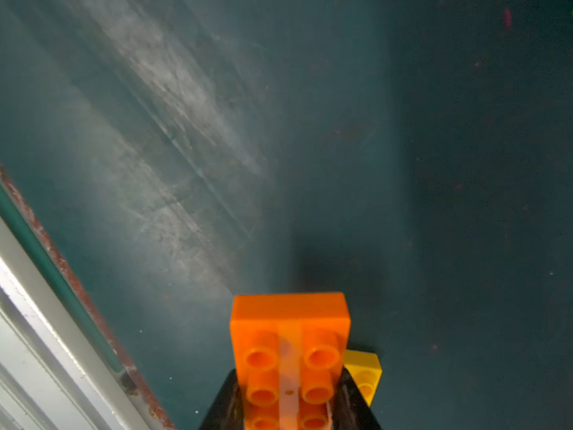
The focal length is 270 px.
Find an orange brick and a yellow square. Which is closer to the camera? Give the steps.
Orange brick: at (290, 331), depth ≈ 7.4 cm
Yellow square: at (361, 362), depth ≈ 12.7 cm
Depths: 7.4 < 12.7
Closer to the camera: orange brick
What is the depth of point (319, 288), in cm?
12.1
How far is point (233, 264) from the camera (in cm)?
11.7
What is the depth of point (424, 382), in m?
0.14
